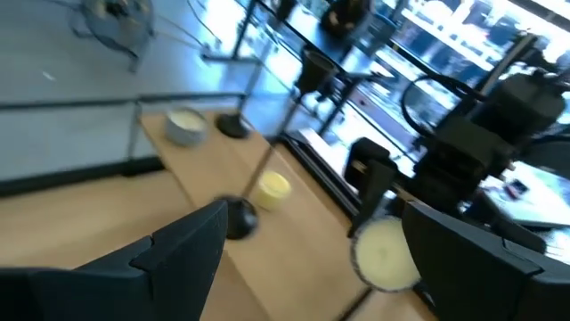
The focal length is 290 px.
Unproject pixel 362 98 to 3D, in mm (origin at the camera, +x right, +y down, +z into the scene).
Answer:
(748, -651, 2901)

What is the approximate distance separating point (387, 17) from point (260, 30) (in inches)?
60.67

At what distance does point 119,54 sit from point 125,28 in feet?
0.717

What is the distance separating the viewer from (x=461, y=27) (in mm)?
2848

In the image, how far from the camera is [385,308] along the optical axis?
582 millimetres

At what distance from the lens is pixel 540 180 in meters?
1.165

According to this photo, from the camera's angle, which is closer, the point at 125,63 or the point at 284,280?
the point at 284,280

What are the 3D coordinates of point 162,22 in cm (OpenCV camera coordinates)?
(-126.2, -141.5, 288.2)

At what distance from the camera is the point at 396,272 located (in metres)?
0.234

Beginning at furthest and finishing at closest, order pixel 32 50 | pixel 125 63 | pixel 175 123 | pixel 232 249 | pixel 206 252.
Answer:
1. pixel 125 63
2. pixel 32 50
3. pixel 175 123
4. pixel 232 249
5. pixel 206 252

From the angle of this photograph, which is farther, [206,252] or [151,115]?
[151,115]

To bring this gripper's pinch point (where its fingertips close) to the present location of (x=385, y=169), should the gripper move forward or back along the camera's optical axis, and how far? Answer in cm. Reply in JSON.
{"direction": "forward", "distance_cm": 18.5}

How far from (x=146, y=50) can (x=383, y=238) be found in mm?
2741

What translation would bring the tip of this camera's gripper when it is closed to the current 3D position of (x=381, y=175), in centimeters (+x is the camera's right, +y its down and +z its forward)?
(8.5, -0.7, 18.3)

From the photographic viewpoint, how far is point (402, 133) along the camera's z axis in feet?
10.394

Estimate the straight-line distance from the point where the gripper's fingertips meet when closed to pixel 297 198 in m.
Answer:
0.367

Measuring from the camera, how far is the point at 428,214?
3.58 inches

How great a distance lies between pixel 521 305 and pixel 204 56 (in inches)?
121.78

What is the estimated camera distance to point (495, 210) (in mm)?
837

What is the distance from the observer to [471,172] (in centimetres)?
25.9

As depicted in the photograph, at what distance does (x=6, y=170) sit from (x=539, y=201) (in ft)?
7.048

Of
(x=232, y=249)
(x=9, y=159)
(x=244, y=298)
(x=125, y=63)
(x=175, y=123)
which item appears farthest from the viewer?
(x=125, y=63)

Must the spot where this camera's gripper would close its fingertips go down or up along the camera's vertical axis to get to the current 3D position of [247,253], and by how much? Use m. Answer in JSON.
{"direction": "down", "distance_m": 0.093}

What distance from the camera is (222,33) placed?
10.621 ft

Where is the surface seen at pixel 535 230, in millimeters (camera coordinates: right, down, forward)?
(859, 233, 987)

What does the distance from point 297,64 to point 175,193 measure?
3.105 m

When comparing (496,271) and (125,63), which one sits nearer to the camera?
(496,271)
